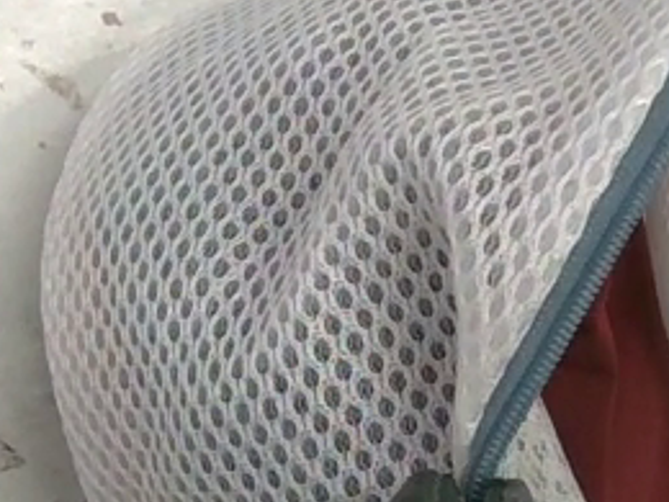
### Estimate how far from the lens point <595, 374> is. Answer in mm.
It's roughly 208 mm from the lens.

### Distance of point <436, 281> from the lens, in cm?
Close to 15.2 cm.

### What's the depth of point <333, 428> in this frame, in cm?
Roughly 16.1 cm from the viewpoint.

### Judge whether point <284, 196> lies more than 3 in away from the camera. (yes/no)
Yes.

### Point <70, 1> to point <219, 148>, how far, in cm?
That's roughly 8.0 cm.

